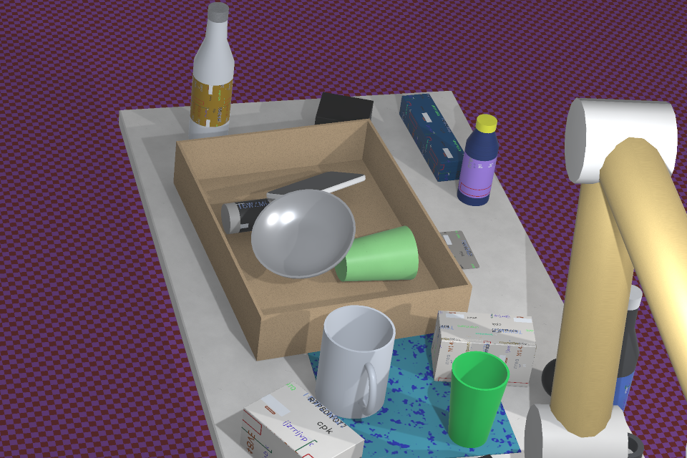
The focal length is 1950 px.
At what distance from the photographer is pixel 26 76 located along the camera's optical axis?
13.538 feet

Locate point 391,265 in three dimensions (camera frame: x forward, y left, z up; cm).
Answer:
(269.1, -6.7, -5.0)

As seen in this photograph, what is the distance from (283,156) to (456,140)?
0.890 ft

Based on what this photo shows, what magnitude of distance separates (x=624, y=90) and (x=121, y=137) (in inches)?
44.79

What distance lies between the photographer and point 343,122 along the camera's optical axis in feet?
9.544

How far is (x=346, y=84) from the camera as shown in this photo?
13.890 feet

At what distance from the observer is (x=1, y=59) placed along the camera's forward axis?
4.167 meters

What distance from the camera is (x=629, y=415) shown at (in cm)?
349.3

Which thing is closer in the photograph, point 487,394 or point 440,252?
point 487,394

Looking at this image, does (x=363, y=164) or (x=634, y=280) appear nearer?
(x=363, y=164)

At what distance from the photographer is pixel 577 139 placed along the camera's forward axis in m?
2.173

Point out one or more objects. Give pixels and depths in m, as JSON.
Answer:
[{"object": "bottle", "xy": [212, 79], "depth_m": 2.872}, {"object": "bowl", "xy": [303, 233], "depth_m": 2.712}]

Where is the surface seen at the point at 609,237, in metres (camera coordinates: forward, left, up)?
(2.198, -0.299, -0.009)

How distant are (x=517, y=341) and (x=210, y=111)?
2.091 feet

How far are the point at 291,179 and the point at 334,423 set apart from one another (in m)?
0.583

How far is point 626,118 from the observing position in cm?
215.1

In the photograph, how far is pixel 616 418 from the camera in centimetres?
232.0

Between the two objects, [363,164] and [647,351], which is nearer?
[363,164]
